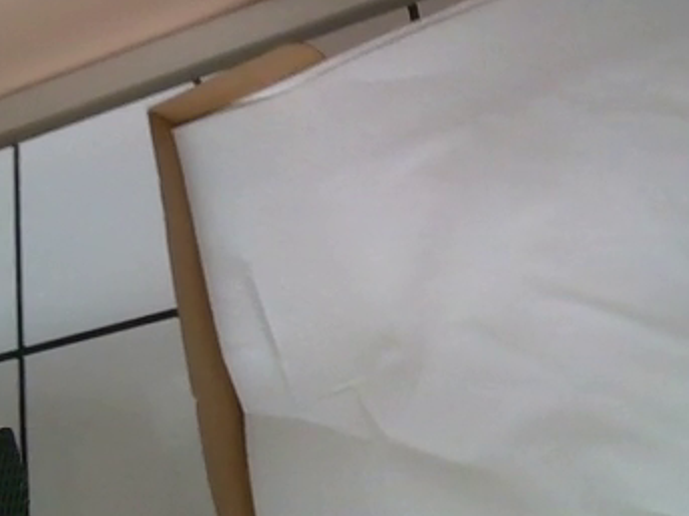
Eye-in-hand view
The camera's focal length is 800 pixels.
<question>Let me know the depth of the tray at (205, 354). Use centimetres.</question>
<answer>26.2 cm</answer>
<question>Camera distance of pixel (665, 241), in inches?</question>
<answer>8.7 in</answer>
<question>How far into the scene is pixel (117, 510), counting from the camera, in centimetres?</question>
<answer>32.0 cm</answer>
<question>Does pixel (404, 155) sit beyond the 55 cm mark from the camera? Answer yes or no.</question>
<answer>No</answer>
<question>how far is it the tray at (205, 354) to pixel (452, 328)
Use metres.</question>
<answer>0.081 m</answer>
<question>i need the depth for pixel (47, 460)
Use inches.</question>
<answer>13.3 in</answer>
